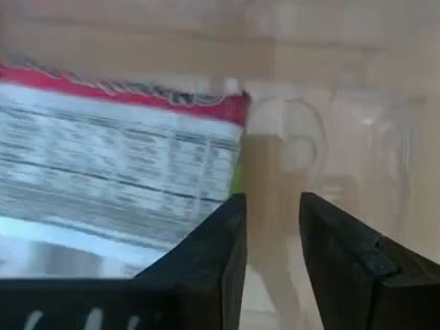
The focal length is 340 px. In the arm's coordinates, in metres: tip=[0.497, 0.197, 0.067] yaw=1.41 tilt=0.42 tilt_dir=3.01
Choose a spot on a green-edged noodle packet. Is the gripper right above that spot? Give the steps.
Green-edged noodle packet: pixel (86, 183)
Spot straight below the gripper: (267, 200)
Error right in the image ~ -0.077 m
Error up in the image ~ 0.009 m
Image right, in the arm's axes = (cos(yaw), sin(yaw)) = (cos(1.41), sin(1.41)) = (0.160, 0.987)
Image up, in the arm's axes = (-sin(yaw), cos(yaw)) = (-0.987, 0.160)
Move = error right * image right + error up * image up = -0.077 * (0.160, 0.987) + 0.009 * (-0.987, 0.160) = (-0.021, -0.075) m
Goal = tip + move = (0.497, 0.197) + (-0.021, -0.075) = (0.476, 0.122) m
Distance to move = sqrt((-0.021)**2 + (-0.075)**2) = 0.078 m
Lined up (within 0.02 m)? 0.078 >= 0.02, so no
